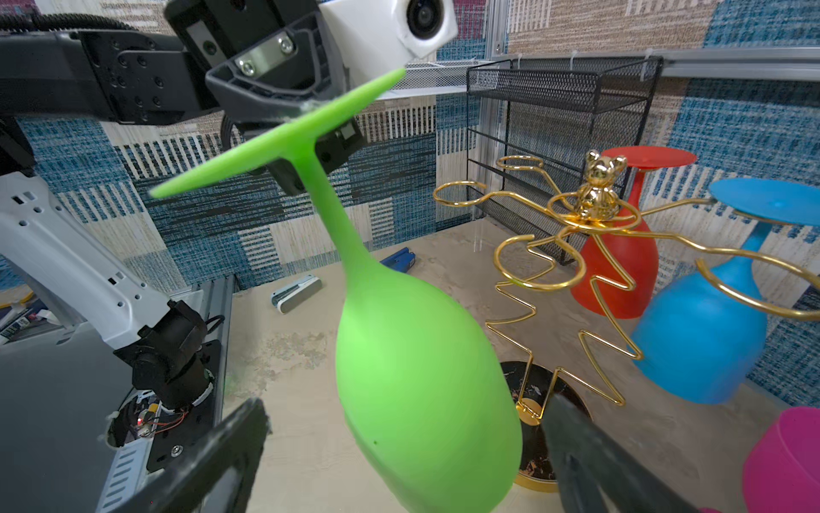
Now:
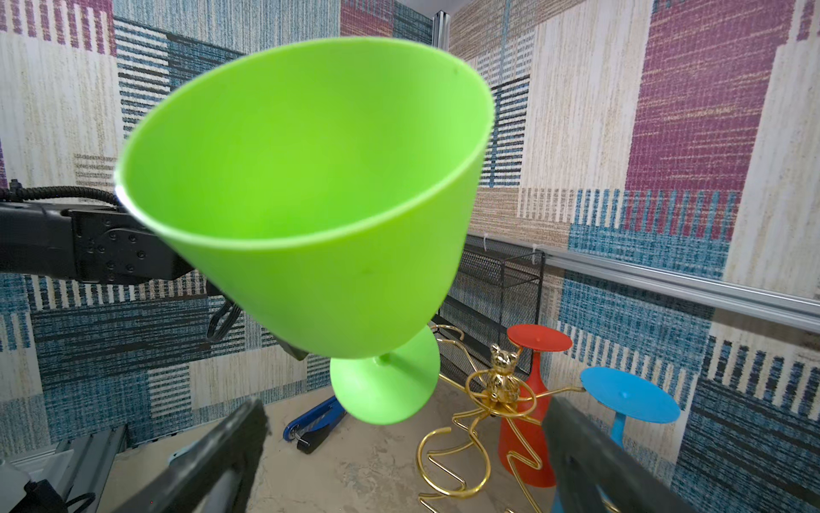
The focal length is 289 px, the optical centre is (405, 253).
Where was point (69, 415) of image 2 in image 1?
[192, 266]
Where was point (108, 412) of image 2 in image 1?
[218, 264]
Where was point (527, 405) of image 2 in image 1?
[627, 222]
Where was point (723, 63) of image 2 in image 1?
out of view
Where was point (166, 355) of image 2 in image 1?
[248, 218]
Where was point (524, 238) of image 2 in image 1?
[631, 47]
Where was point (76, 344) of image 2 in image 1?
[176, 209]
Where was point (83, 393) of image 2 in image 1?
[196, 249]
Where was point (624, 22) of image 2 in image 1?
out of view
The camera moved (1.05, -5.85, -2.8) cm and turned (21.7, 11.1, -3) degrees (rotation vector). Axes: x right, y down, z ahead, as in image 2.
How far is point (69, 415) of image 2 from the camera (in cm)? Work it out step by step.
Same point in image 1: (192, 266)
Lens distortion: small, but non-square pixels can throw off triangulation
Depth by eye: about 54.1 cm
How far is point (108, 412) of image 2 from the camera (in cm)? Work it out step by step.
Same point in image 1: (218, 264)
Lens distortion: small, but non-square pixels can throw off triangulation
Depth by eye: about 57.2 cm
